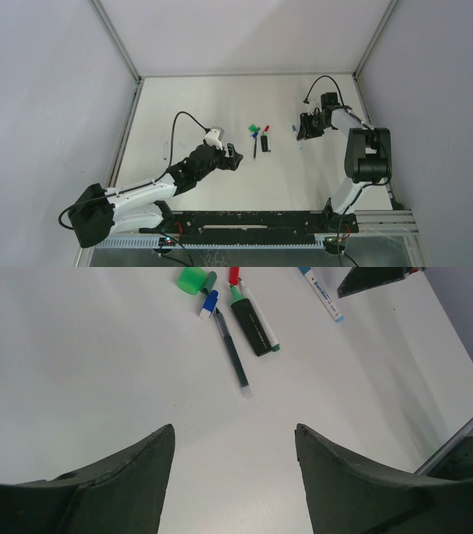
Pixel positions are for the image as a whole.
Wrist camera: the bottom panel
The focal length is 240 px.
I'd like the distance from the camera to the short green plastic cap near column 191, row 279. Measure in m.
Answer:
0.281 meters
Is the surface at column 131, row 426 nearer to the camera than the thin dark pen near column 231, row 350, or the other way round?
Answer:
the surface at column 131, row 426
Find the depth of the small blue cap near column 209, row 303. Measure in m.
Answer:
0.284 meters
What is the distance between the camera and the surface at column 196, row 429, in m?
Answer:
0.253 meters
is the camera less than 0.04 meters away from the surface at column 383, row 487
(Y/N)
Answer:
N
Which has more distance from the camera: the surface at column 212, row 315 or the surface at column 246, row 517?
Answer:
the surface at column 212, row 315
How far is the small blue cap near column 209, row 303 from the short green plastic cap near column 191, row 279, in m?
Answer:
0.035 meters
